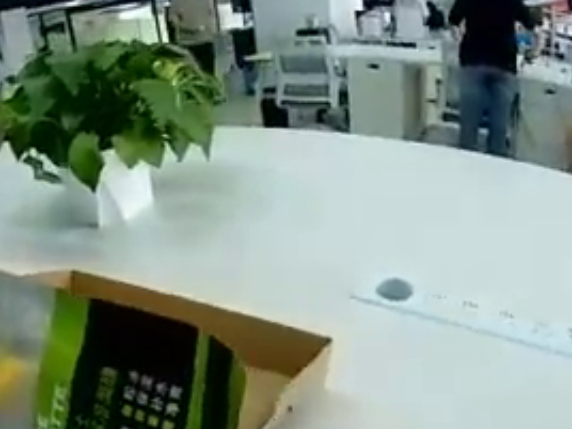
<question>camera to the surface at column 250, row 304 distance pls
Tell me briefly.</question>
<answer>Estimated at 0.467 m.</answer>
<question>camera to the surface at column 7, row 99 distance pls
Tell me briefly.</question>
<answer>Estimated at 0.574 m.</answer>
<question>camera to the surface at column 462, row 368 distance pls
Tell me briefly.</question>
<answer>Estimated at 0.368 m.</answer>
